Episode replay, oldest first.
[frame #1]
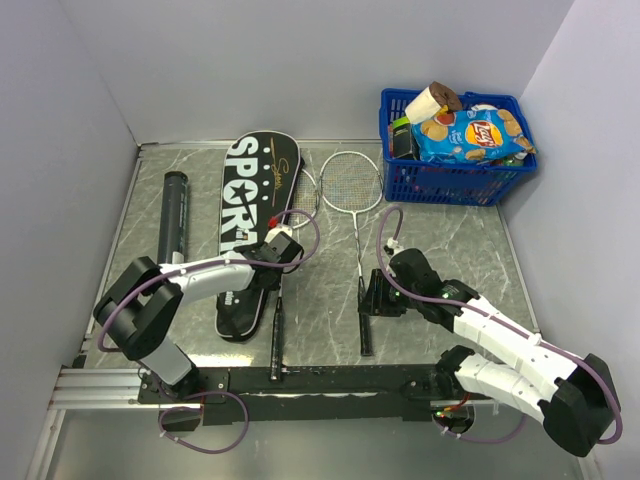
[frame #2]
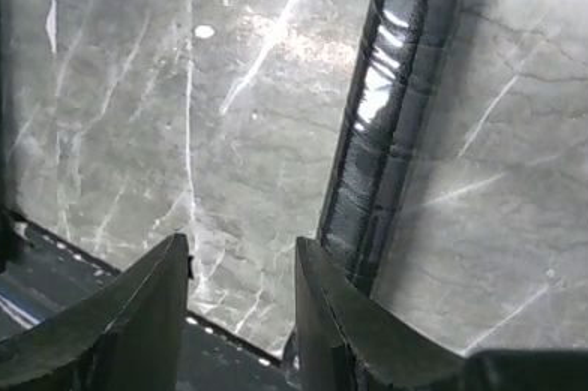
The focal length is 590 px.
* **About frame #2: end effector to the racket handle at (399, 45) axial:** 5.5cm
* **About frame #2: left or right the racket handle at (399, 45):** right
